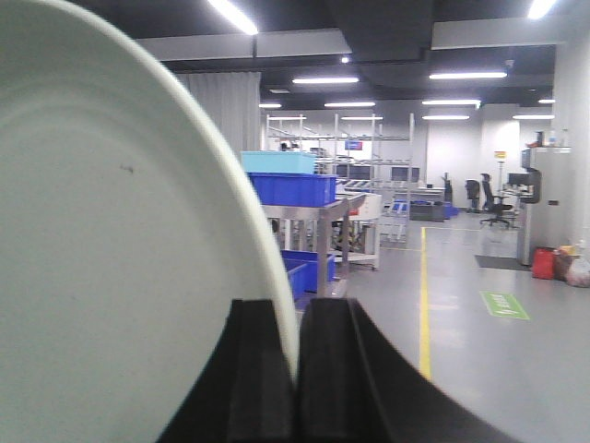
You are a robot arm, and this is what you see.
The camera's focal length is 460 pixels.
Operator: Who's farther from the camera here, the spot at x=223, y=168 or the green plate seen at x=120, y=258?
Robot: the green plate seen at x=120, y=258
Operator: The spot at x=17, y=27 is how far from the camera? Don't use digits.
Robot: one hundred forty-five millimetres
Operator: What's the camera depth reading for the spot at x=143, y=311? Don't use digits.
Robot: one hundred fifty-four millimetres
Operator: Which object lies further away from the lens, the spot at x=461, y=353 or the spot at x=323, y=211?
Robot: the spot at x=461, y=353
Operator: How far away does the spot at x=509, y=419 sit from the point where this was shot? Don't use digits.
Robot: one thousand eight hundred two millimetres
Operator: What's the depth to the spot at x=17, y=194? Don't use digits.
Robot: one hundred sixty-eight millimetres
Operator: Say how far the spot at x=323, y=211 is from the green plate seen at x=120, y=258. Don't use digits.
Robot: one thousand seven hundred seventy-one millimetres
